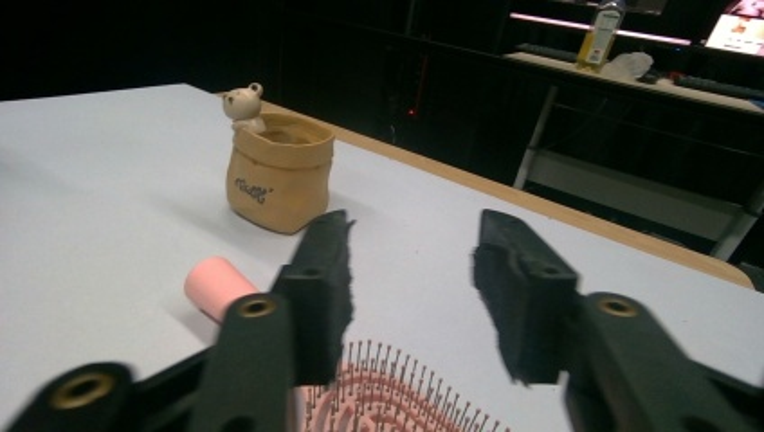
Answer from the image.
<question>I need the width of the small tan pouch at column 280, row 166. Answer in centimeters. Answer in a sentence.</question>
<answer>The small tan pouch at column 280, row 166 is approximately 7.7 centimeters in width.</answer>
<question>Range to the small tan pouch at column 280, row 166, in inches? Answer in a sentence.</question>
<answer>The small tan pouch at column 280, row 166 has a depth from the camera of 11.2 inches.</answer>
